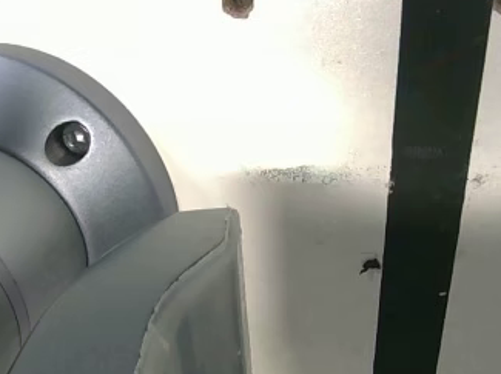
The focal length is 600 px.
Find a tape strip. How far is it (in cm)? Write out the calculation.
Location: (430, 177)
Edges: (390, 175), (465, 187)
Span in the image = sqrt((465 - 390)^2 + (187 - 175)^2) = 76 px
Real span: about 2.0 cm
Depth = focal length * real span / span in the image = 600 * 2.0 / 76 = 15.8 cm
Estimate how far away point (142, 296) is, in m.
0.091
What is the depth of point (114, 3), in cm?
16.2
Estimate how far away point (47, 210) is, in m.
0.168
